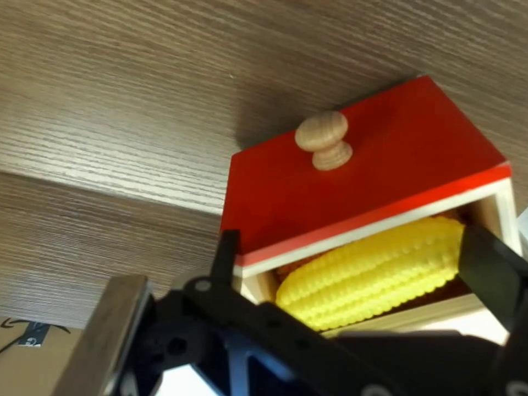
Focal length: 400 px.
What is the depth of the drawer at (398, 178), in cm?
15.4
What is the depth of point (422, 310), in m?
0.174
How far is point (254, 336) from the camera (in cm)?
8.6
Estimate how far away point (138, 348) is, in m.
0.096
